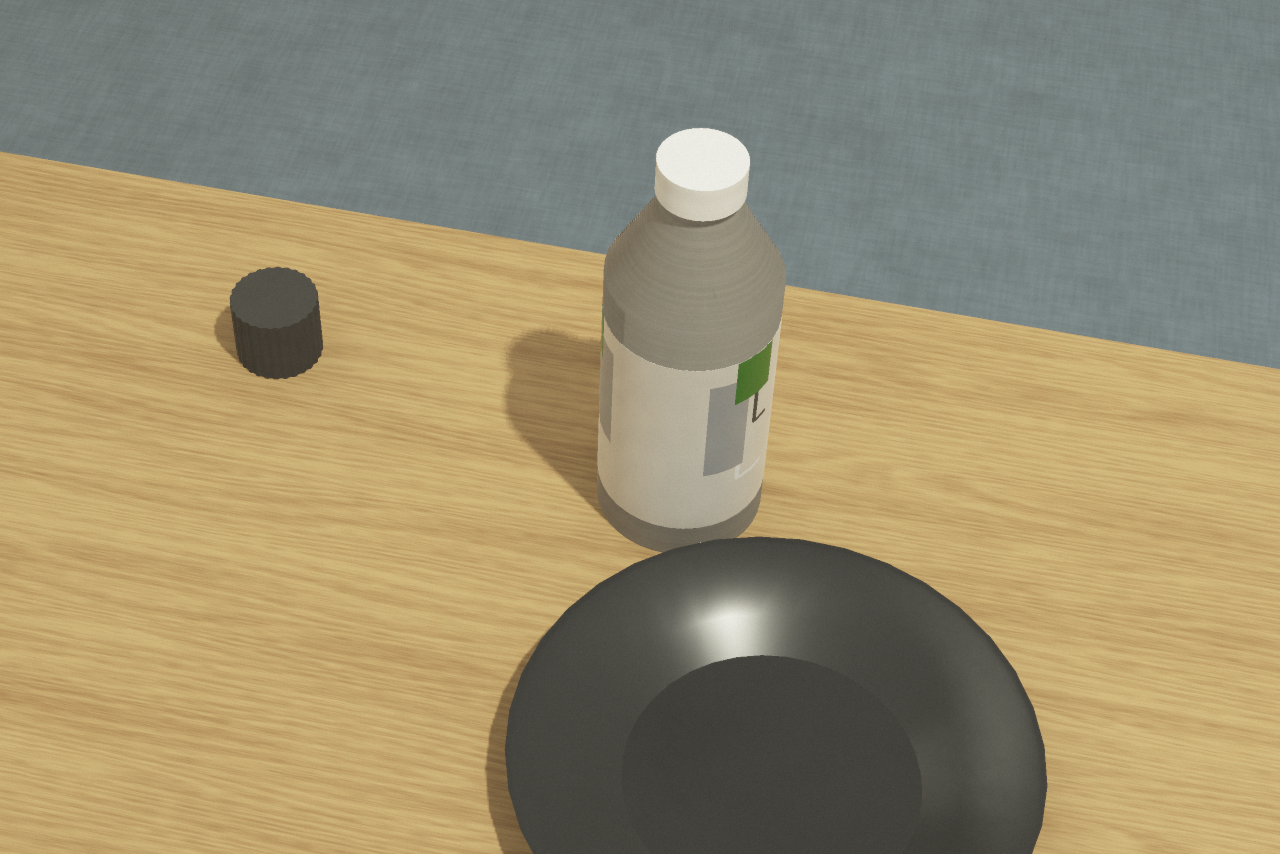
Q1. Measured from the camera, is the bottle at (688, 352) farther than the cap at (276, 322)?
a. No
b. Yes
A1. a. No

Q2. Distance of the spot at (802, 698) from the lens?
a. 0.775m
b. 1.153m
A2. a. 0.775m

Q3. I'd like the distance from the camera to the spot at (729, 372).
a. 1.618m
b. 0.751m
c. 0.162m
d. 0.348m
A3. b. 0.751m

Q4. Relative to the camera, is the spot at (777, 218) farther off than the spot at (609, 485)?
a. Yes
b. No
A4. a. Yes

Q5. Tell me how far into the scene the spot at (701, 121) sits, measured from the camera.
a. 2.252m
b. 3.726m
A5. a. 2.252m

Q6. What is the distance between the camera and the spot at (753, 818)?
a. 0.489m
b. 0.742m
A6. b. 0.742m

Q7. How far is the spot at (542, 149) from me, looking through this camera?
a. 3.212m
b. 4.656m
c. 6.749m
d. 2.216m
A7. d. 2.216m

